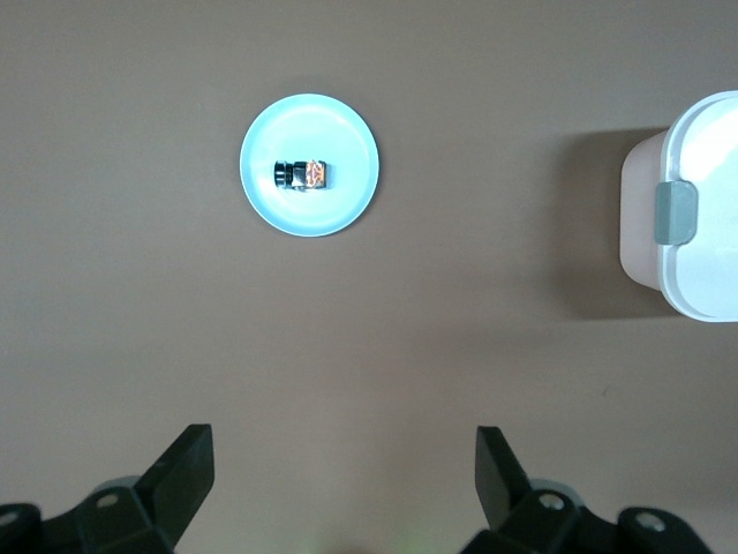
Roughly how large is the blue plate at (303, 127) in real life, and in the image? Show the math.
Actual size ≈ 18.5 cm
Opposite edges: (309, 94), (309, 236)
Size in the image = 236 − 94 = 142 px
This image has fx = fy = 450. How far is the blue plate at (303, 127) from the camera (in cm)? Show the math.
Depth = focal length × actual size ÷ size in the image = 450 × 18.5 ÷ 142 = 58.6 cm
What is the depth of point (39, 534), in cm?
9.8
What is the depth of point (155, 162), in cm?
61.5
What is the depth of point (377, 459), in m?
0.670
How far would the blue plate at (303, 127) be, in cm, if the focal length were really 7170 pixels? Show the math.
Depth = focal length × actual size ÷ size in the image = 7170 × 18.5 ÷ 142 = 934.1 cm
